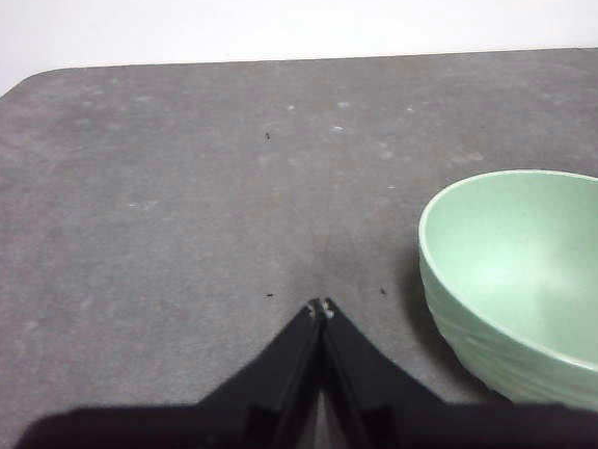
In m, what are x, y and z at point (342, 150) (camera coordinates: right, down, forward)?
(0.044, -0.077, 0.483)

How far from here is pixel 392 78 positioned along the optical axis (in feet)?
2.185

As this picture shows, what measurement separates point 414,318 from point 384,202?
0.133m

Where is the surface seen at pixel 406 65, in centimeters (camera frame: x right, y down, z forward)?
(16.4, -24.2, 71.2)

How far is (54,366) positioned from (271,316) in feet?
0.403

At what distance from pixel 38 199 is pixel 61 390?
218mm

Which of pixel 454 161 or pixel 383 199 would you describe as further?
pixel 454 161

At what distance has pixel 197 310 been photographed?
30.2 cm

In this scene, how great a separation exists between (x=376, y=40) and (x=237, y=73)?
23.1 centimetres

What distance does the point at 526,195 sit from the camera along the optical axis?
11.10 inches

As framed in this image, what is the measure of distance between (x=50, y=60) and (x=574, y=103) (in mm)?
739

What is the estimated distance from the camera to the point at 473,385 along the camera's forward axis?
0.249 meters

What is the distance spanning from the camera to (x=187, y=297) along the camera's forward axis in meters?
0.311

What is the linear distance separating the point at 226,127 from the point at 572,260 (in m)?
0.378

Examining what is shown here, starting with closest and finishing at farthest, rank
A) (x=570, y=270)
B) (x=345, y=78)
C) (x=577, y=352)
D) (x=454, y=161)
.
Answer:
1. (x=577, y=352)
2. (x=570, y=270)
3. (x=454, y=161)
4. (x=345, y=78)

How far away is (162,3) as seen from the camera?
27.50 inches

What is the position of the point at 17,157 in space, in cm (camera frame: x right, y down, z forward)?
(-28.1, -6.7, 48.7)

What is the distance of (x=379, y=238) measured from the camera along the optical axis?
0.356 metres

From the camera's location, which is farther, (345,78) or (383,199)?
(345,78)

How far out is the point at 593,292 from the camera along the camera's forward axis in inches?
10.72

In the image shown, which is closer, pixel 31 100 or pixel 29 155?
pixel 29 155

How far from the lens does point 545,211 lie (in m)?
0.283

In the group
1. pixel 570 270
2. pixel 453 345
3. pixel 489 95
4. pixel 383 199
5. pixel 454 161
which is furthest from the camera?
pixel 489 95
